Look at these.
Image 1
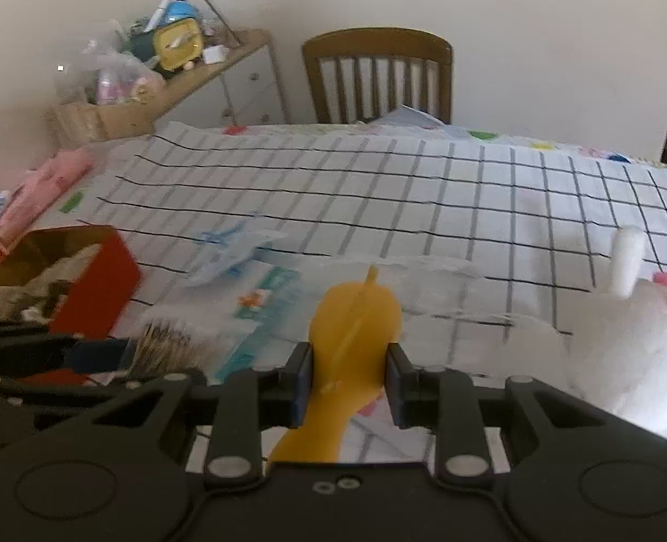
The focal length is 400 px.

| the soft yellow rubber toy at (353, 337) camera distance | 0.133 m. |
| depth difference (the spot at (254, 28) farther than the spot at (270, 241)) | 0.680 m. |
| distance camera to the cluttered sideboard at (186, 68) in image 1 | 0.933 m. |
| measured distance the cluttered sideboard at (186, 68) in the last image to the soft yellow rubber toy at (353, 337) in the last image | 1.059 m. |
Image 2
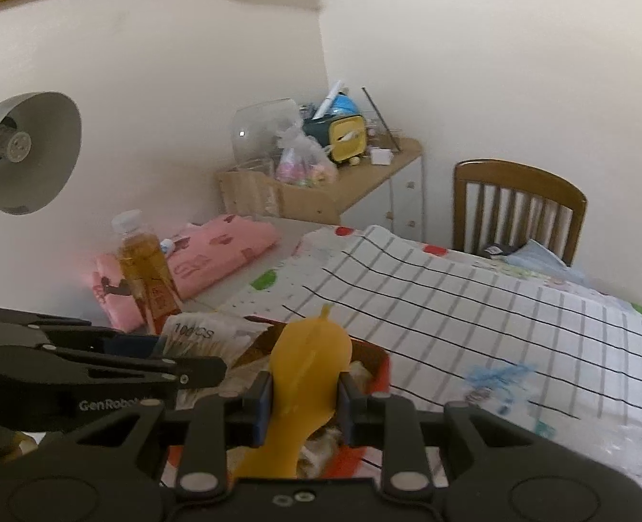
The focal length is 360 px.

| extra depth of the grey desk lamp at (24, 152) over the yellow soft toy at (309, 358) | 0.144 m. |
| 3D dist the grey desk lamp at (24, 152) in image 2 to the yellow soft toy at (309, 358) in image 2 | 0.386 m. |
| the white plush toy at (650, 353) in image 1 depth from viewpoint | 0.160 m. |
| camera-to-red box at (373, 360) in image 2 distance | 0.337 m. |
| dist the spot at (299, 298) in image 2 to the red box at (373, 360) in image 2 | 0.200 m. |
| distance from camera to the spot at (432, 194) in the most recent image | 1.221 m. |
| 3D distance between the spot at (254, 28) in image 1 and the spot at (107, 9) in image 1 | 0.470 m. |
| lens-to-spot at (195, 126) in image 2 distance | 0.794 m. |
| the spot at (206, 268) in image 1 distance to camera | 0.320 m. |
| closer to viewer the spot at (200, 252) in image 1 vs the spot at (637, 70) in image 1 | The spot at (200, 252) in image 1. |
